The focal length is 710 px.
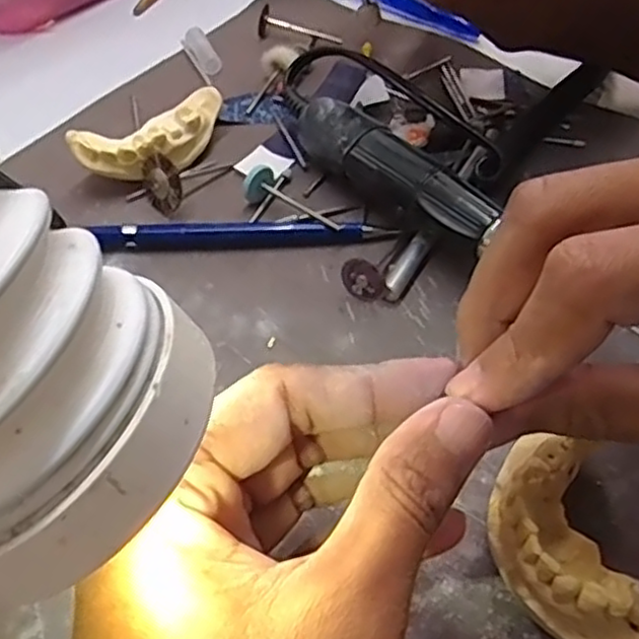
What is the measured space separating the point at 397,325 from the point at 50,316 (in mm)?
174

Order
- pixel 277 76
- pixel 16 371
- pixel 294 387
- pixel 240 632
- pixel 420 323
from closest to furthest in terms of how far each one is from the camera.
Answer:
1. pixel 16 371
2. pixel 240 632
3. pixel 294 387
4. pixel 420 323
5. pixel 277 76

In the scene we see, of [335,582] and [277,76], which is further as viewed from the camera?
[277,76]

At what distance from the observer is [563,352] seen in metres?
0.144

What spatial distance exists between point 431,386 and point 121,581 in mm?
78

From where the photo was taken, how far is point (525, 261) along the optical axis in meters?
0.158

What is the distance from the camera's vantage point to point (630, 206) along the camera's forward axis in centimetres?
15.1

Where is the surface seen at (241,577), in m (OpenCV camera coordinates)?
(-0.015, 0.049, 0.139)

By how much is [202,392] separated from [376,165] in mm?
175

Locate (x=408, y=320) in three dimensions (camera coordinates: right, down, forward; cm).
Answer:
(3.4, 0.0, 26.9)

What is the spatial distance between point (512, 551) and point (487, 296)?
0.073 m

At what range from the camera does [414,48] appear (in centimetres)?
37.7

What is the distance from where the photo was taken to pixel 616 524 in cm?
22.0

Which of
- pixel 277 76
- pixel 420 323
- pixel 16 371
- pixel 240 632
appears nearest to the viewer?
pixel 16 371

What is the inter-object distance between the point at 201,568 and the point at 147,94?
0.900 ft

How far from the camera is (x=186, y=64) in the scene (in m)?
0.369

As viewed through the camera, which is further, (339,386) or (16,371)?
(339,386)

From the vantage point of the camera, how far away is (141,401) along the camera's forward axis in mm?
119

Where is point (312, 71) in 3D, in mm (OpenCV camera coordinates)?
(-3, -128, 364)

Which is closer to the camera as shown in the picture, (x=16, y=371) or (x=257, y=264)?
(x=16, y=371)

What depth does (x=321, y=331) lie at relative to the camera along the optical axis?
0.266 metres

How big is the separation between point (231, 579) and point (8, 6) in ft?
1.188

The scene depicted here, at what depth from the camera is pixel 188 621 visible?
129 millimetres
